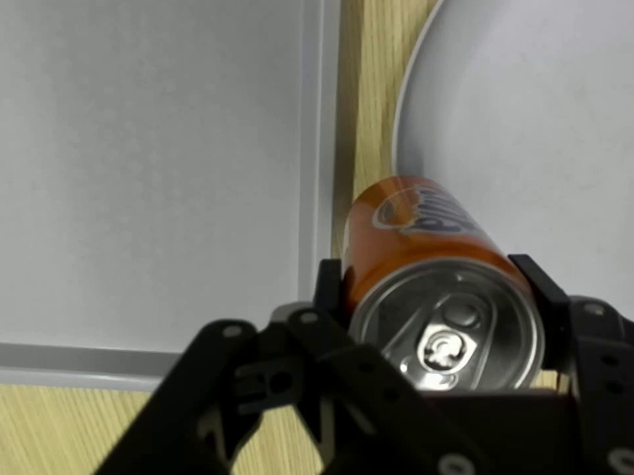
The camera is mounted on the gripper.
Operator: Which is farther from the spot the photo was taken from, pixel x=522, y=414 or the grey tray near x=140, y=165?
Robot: The grey tray near x=140, y=165
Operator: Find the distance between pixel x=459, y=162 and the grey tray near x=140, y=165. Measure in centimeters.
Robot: 17.8cm
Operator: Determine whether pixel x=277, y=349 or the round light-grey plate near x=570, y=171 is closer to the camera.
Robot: Pixel x=277, y=349
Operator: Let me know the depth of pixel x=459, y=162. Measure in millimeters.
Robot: 260mm
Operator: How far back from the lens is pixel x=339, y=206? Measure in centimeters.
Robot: 27.8cm
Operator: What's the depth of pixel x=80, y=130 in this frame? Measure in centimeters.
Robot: 27.2cm
